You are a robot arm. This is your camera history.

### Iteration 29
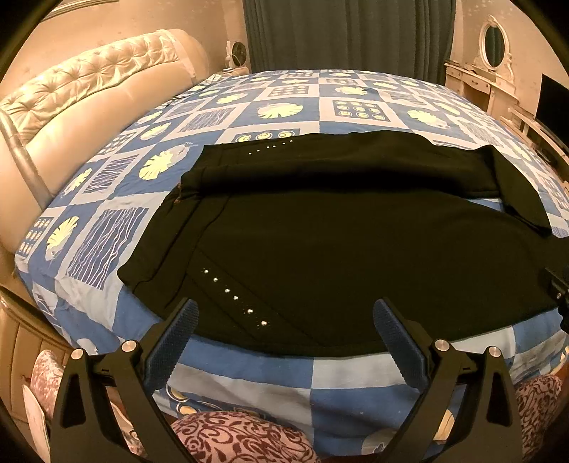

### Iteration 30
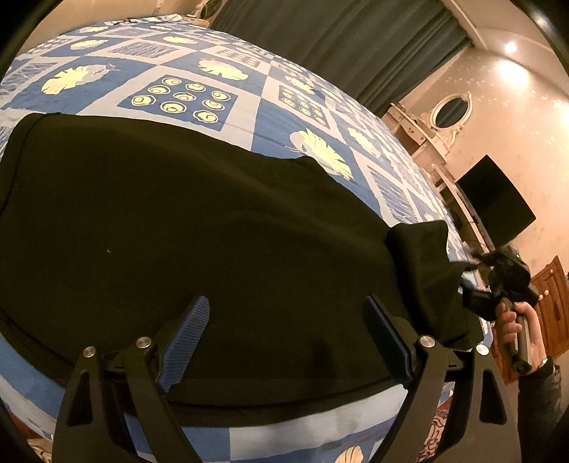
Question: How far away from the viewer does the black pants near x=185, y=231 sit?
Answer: 125 millimeters

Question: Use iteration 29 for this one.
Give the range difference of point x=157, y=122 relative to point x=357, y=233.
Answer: 419 millimeters

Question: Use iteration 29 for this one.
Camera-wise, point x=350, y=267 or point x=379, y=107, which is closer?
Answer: point x=350, y=267

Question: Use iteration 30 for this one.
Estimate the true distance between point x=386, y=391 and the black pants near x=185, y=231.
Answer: 217 millimeters

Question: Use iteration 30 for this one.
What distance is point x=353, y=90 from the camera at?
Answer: 2390 millimeters

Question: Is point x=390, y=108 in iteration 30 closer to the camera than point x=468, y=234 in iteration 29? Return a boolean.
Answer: false

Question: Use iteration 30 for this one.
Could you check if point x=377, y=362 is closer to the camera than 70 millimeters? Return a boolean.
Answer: false

